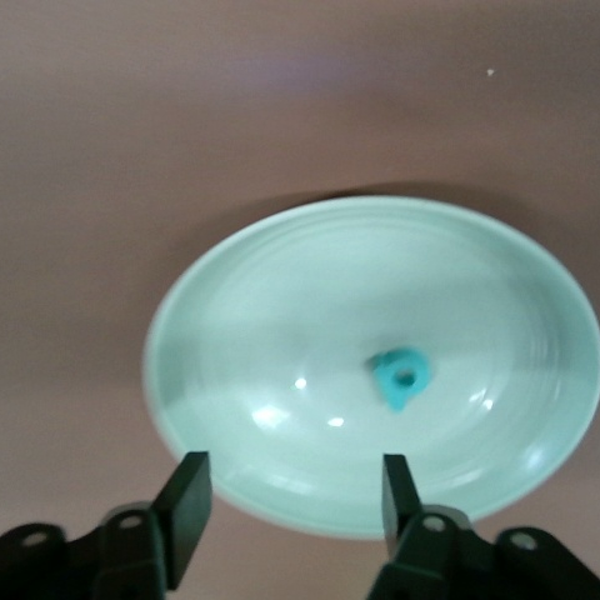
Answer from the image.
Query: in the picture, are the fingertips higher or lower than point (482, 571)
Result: higher
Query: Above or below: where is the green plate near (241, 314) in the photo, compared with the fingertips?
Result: above
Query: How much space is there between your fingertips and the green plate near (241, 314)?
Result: 83 mm
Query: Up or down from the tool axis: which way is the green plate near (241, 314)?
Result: up
